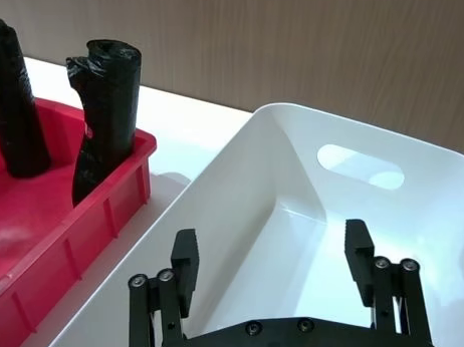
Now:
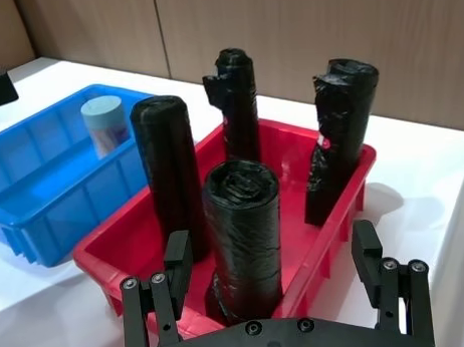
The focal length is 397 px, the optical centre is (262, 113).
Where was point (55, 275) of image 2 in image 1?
out of view
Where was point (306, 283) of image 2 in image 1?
[4, 297]
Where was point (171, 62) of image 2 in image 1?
out of view
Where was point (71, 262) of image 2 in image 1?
out of view
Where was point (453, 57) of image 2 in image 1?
[269, 44]
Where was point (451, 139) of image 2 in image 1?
hidden
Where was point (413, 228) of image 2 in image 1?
hidden
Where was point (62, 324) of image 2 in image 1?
out of view
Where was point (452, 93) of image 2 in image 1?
[270, 80]
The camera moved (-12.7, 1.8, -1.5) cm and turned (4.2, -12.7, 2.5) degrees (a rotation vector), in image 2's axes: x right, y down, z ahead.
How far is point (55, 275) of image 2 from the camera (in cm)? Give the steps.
Same point in image 1: out of view, so can't triangulate
Depth by eye ≈ 37.3 cm
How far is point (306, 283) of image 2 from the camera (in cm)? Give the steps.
Same point in image 1: (4, 297)
Lens distortion: small
With the camera's turn undone = (4, 297) rotated by (-4.2, 12.7, -2.5) degrees = (116, 320)
Disparity in x = 116 - 306 = -190 px
Pixels from centre = 116 - 262 = -146 px
Depth = (focal length × move right - pixels from centre × move ahead) / disparity = (397 × (-12.7) - (-146) × (-1.5)) / (-190) = (-5041.9 - 219) / (-190) = -5260.9 / (-190) = 27.7 cm
